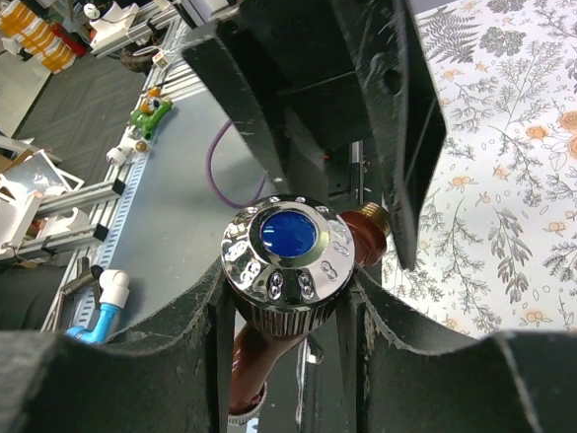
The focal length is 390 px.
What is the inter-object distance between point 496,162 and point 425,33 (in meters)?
0.297

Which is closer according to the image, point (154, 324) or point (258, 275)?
point (154, 324)

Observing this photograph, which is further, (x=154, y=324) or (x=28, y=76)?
(x=28, y=76)

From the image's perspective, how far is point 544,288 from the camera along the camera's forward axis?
369 millimetres

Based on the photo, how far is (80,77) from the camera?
148.45 inches

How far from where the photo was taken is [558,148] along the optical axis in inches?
17.04

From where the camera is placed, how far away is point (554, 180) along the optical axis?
0.417m

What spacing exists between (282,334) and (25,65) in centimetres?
512.4

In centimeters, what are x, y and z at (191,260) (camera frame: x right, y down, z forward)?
(-15.2, 7.0, 61.1)

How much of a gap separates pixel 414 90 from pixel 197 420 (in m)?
0.141

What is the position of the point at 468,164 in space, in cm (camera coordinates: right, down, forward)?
(22.3, -6.5, 47.5)

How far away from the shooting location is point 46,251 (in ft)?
2.580

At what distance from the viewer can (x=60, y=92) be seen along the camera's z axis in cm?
381.4

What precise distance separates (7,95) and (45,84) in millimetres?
416

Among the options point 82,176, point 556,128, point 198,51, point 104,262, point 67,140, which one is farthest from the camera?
point 67,140

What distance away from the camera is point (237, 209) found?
0.622 metres

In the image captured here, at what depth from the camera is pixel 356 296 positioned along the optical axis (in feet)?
0.335

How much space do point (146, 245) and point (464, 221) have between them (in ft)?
1.685

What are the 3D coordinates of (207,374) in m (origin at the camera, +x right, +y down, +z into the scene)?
(-0.018, 0.035, 0.084)

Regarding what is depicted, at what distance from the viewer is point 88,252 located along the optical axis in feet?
2.465

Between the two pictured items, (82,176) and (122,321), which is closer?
(122,321)

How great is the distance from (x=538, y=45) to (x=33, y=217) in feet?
3.327

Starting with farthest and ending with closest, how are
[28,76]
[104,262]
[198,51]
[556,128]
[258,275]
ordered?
[28,76], [104,262], [556,128], [198,51], [258,275]
